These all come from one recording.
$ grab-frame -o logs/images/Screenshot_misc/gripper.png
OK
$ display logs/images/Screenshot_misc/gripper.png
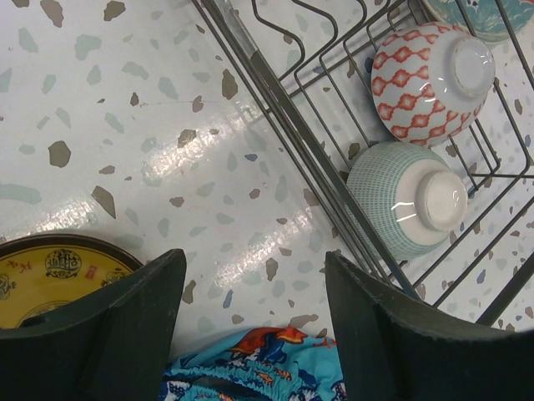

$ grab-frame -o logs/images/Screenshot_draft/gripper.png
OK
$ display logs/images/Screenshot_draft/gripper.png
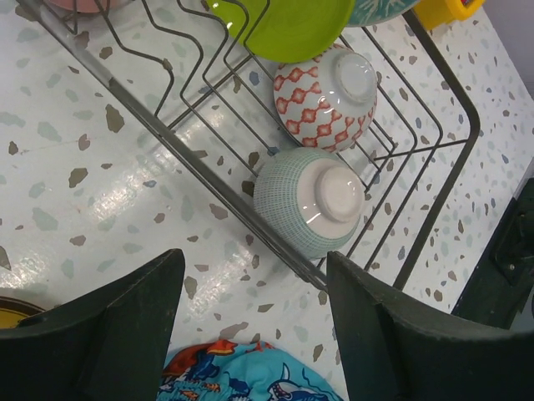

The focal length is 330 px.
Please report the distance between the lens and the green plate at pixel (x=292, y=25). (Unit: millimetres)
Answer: It's 288 mm away.
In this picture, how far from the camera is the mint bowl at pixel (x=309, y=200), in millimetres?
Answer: About 275 mm.
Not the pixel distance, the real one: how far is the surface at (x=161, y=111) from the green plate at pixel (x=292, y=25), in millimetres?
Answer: approx 143 mm
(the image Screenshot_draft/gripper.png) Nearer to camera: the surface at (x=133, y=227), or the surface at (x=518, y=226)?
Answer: Closer: the surface at (x=133, y=227)
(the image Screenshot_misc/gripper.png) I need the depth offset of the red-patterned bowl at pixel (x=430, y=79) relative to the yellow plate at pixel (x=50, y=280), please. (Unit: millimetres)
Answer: It's 38 mm deeper.
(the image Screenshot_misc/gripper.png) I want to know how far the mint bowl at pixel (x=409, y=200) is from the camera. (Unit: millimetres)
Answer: It's about 256 mm away.
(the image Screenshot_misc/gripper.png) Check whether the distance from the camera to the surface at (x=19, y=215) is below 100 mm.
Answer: no
